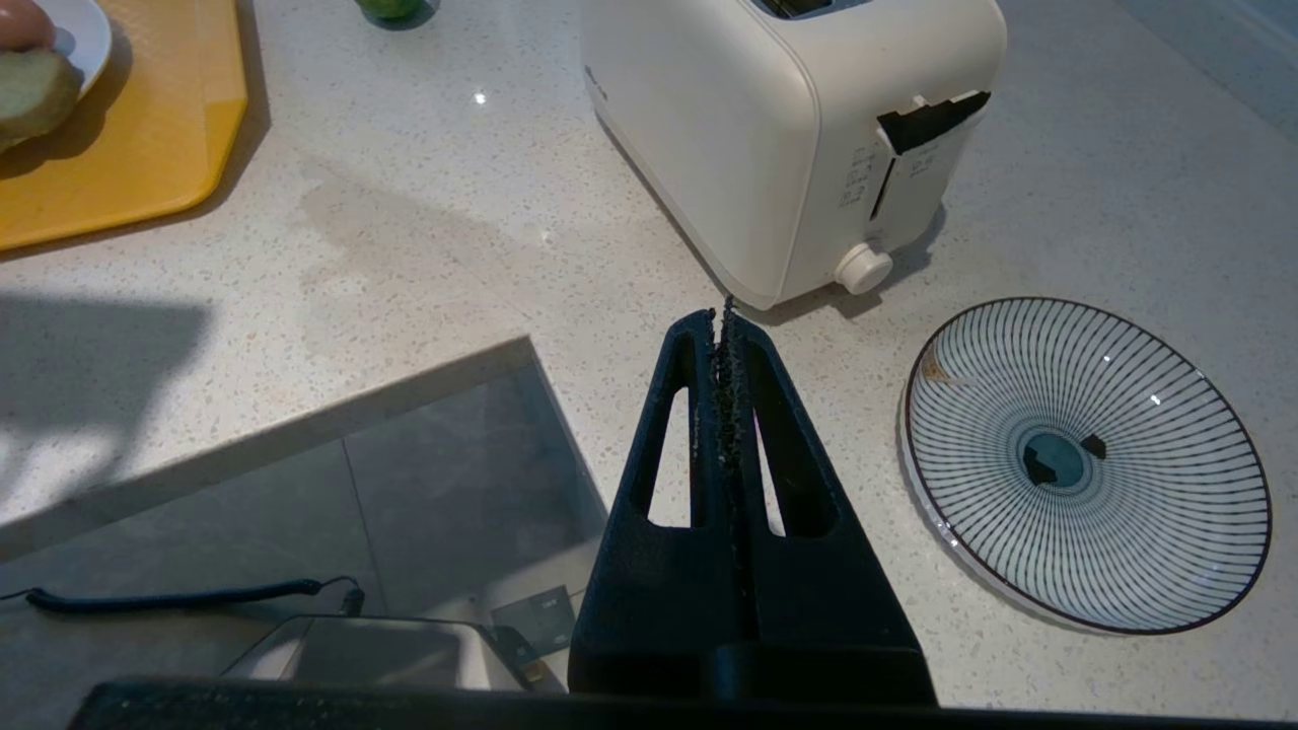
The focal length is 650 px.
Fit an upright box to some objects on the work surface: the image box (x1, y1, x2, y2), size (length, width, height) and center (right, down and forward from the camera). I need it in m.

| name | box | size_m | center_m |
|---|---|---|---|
| striped round plate | [900, 298, 1271, 634] | [0.185, 0.175, 0.028] | [0.234, 0.050, 0.357] |

